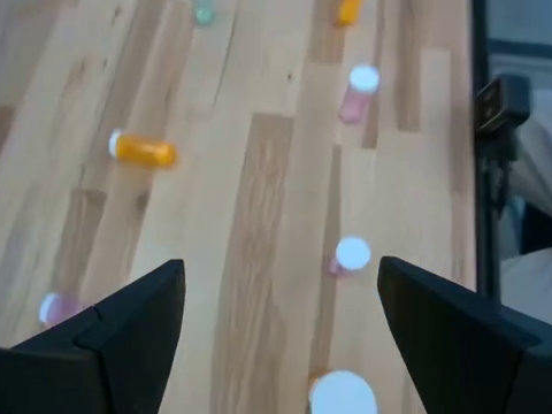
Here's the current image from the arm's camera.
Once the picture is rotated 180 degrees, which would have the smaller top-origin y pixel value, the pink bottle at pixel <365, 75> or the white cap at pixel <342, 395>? the white cap
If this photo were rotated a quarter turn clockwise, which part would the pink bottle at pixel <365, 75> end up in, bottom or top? bottom
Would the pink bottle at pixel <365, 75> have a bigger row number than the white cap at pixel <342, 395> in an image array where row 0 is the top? no
